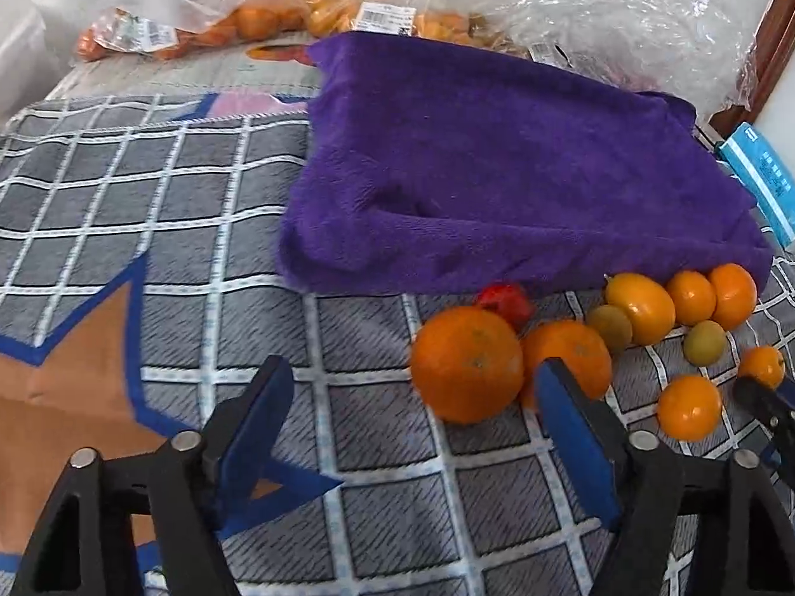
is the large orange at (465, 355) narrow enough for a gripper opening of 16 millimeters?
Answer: no
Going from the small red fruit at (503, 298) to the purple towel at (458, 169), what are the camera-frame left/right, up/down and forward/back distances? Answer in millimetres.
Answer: 11 millimeters left, 69 millimeters up, 70 millimeters forward
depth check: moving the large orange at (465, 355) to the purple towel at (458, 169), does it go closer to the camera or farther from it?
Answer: farther
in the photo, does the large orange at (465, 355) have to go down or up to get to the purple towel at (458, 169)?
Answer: up
